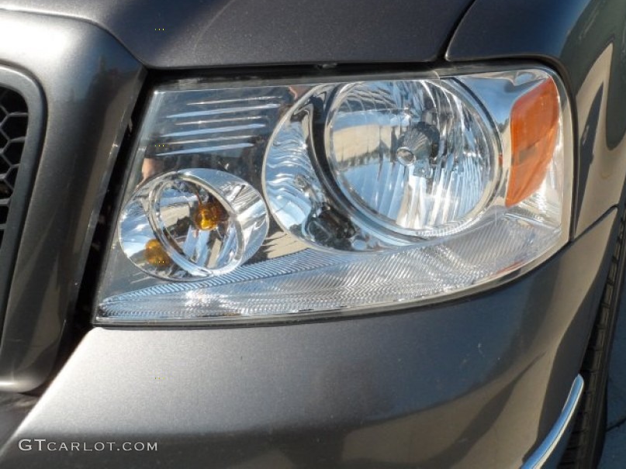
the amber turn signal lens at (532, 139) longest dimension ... 12.3cm.
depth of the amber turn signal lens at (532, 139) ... 106.9cm.
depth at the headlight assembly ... 106.8cm.
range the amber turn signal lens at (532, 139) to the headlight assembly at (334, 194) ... 19.8cm.
